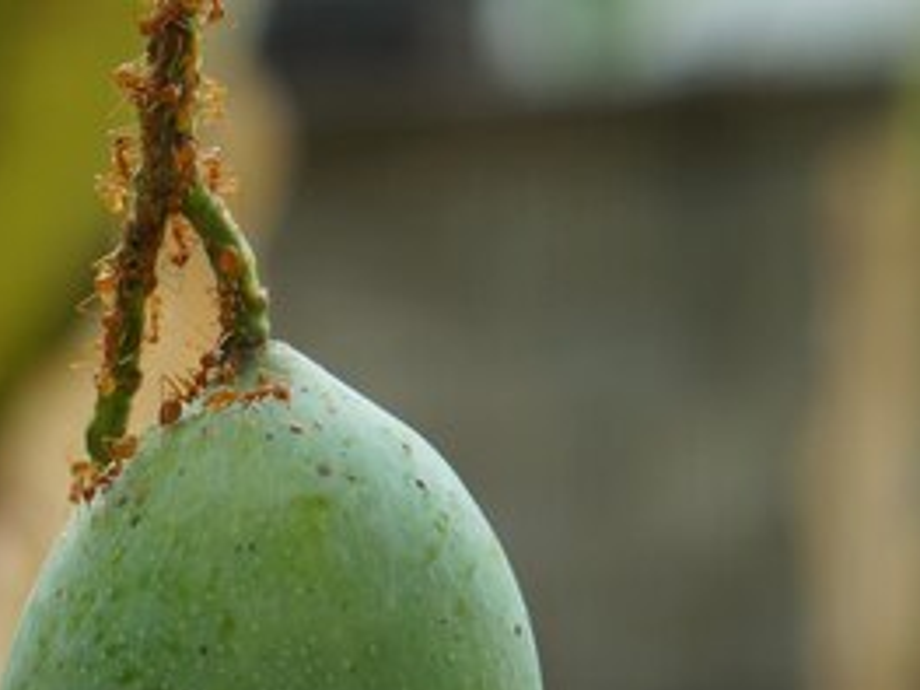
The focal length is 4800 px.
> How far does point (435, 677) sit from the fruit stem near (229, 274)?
~5.5 centimetres
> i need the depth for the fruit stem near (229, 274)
Approximately 57.6 centimetres.
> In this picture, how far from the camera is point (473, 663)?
Around 58.9 centimetres.
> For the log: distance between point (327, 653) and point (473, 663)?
Straight line: 2.1 centimetres.
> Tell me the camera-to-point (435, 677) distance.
Looks like 58.5 centimetres.
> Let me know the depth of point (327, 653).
Its depth is about 58.0 centimetres.
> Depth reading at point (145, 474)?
58.9 centimetres, roughly.
